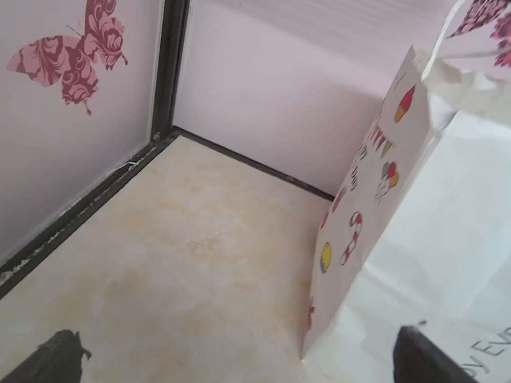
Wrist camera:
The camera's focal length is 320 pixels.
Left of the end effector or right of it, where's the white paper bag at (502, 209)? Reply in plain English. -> It's right for the white paper bag.
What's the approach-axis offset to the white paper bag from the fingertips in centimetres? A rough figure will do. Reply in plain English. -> 10 cm forward.
